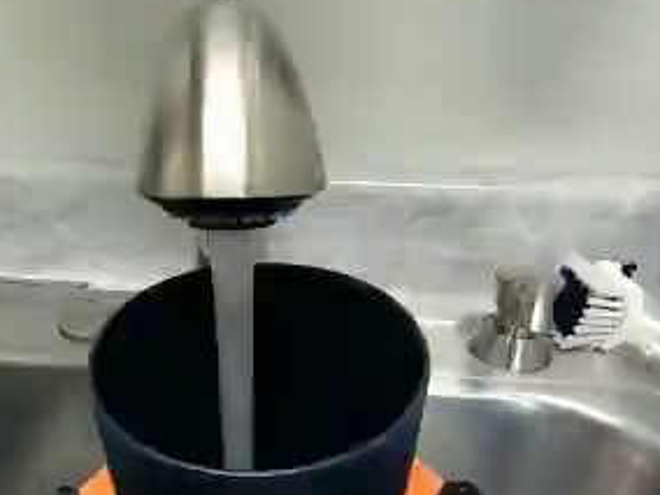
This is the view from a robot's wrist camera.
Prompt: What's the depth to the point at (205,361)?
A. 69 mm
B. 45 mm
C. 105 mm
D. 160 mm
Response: D

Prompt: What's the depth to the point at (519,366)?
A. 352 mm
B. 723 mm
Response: A

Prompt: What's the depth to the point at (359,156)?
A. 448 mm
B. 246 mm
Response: A

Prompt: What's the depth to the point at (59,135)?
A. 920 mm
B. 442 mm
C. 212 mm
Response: B

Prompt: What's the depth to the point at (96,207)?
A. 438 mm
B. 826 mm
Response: A

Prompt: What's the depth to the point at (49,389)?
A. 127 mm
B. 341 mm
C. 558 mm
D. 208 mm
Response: B

